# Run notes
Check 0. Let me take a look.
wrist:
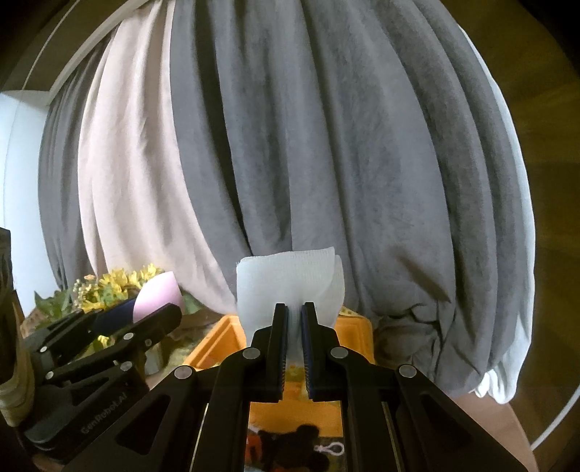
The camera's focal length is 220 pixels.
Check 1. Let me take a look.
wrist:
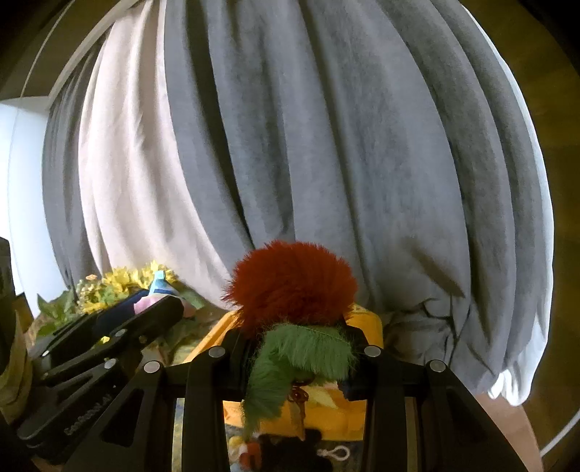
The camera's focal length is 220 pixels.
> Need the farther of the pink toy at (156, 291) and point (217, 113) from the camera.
Point (217, 113)
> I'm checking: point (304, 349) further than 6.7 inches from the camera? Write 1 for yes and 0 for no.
0
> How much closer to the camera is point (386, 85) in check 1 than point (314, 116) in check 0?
3.7 inches
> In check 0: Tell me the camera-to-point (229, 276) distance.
19.0 inches
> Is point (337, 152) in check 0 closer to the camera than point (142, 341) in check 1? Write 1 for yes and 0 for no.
0
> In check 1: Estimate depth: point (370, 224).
15.3 inches
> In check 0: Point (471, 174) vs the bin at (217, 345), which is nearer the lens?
Point (471, 174)
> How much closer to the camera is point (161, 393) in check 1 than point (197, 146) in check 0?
12.8 inches
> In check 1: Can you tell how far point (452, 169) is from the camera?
9.2 inches
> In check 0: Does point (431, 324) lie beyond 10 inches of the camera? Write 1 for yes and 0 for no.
1
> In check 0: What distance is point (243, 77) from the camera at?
13.2 inches
